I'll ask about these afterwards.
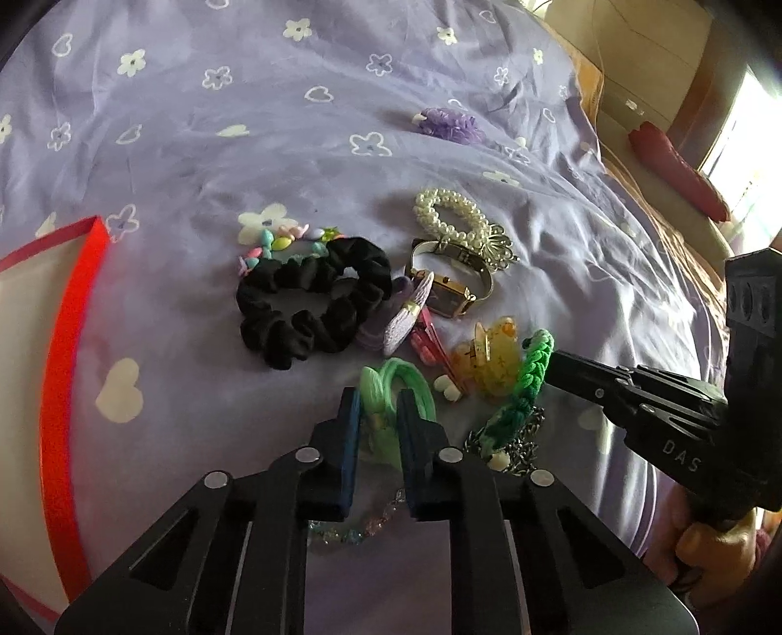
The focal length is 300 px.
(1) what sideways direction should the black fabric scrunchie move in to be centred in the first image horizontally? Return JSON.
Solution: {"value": "right"}
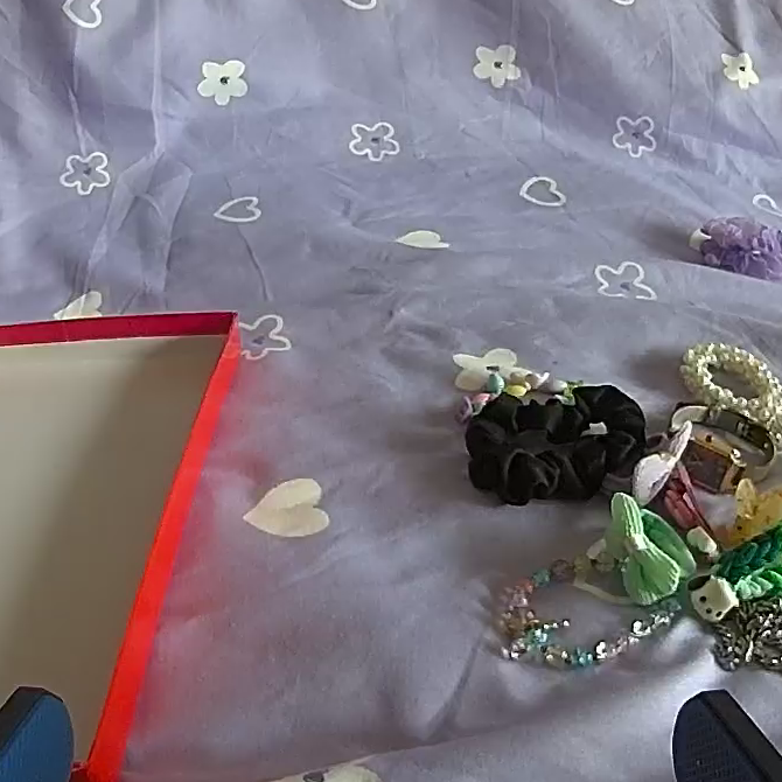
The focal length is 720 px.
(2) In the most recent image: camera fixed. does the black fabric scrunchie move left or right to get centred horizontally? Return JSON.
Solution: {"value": "left"}
